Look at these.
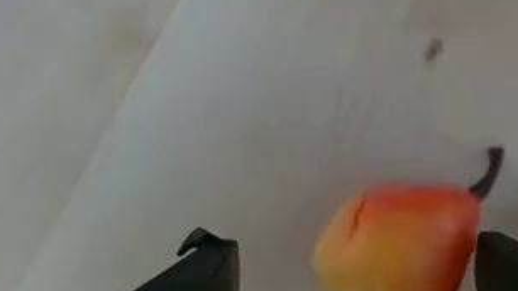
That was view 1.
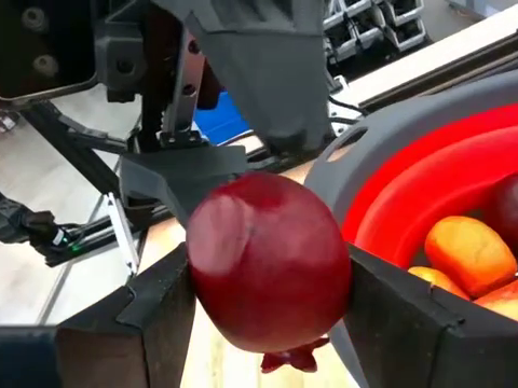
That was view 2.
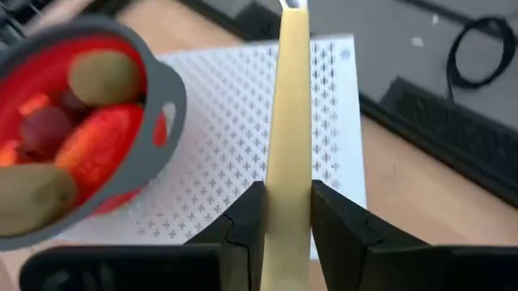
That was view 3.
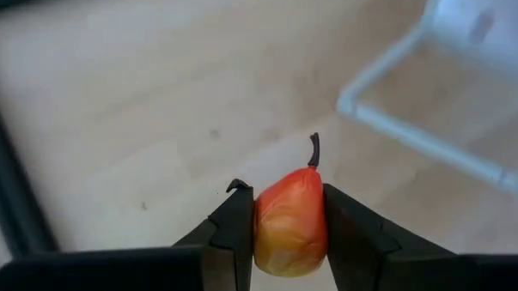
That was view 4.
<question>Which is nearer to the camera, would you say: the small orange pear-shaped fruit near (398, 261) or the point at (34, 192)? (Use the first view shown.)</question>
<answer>the small orange pear-shaped fruit near (398, 261)</answer>
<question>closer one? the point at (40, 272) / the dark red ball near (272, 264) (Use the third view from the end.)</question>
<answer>the dark red ball near (272, 264)</answer>
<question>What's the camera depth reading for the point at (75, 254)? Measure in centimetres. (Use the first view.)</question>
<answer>about 12.3 centimeters</answer>
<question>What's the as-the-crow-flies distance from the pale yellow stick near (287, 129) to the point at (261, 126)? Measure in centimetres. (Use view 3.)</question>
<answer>about 15.1 centimeters</answer>
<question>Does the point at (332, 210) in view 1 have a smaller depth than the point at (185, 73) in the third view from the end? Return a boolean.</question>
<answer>true</answer>
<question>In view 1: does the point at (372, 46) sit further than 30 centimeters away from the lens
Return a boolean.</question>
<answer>false</answer>
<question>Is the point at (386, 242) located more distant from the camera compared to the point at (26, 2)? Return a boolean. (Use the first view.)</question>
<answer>false</answer>
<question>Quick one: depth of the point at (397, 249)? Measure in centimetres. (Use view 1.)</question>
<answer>about 10.2 centimeters</answer>
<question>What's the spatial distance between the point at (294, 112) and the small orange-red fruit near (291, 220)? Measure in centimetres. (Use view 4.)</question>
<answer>about 18.6 centimeters</answer>
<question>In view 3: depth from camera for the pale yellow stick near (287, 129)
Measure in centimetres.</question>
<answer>about 10.7 centimeters</answer>
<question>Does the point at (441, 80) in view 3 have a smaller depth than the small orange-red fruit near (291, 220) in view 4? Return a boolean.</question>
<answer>false</answer>
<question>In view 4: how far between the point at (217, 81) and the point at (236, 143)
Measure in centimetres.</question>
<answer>about 6.1 centimeters</answer>
